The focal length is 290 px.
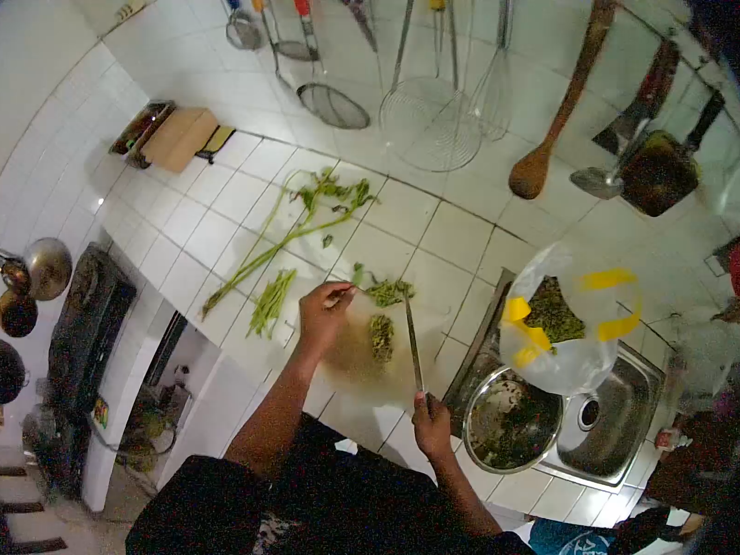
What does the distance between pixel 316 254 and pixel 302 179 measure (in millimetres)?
235

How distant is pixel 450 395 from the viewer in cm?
56.6

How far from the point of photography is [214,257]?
710 mm

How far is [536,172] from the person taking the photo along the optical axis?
1.377ft

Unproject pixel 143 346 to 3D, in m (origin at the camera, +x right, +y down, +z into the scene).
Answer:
(-0.920, 0.292, 0.872)

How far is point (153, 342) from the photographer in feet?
2.976

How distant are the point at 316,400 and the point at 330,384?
5.2 cm

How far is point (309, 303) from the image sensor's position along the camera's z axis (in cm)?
49.2

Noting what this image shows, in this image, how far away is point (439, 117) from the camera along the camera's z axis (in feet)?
1.473

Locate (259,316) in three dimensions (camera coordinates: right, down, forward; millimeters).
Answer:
(-265, 95, 653)

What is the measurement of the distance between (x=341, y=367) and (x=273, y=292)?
245 millimetres

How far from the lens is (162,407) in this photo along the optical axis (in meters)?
1.097

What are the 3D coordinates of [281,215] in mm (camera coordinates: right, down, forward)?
(-235, -167, 729)

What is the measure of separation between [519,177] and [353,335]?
0.466m

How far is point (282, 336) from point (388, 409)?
295 mm

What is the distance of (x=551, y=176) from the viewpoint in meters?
0.398

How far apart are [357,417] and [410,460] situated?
0.520ft

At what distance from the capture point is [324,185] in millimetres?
744
